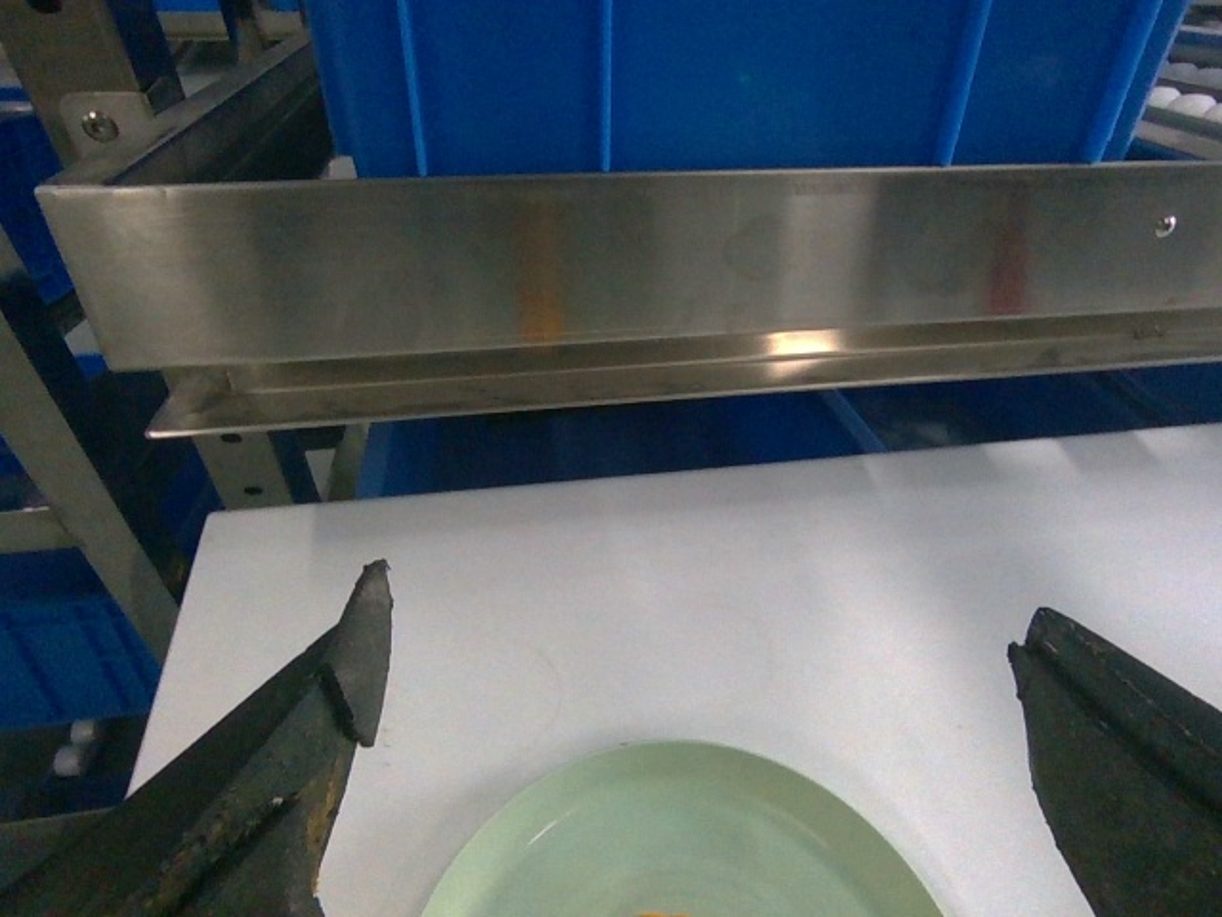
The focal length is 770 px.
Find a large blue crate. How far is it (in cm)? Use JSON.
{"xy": [443, 86], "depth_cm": 27.4}
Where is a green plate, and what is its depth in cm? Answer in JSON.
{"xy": [694, 830], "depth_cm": 28.9}
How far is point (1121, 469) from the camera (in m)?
0.456
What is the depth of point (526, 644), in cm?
35.3
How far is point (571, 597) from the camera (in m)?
0.373
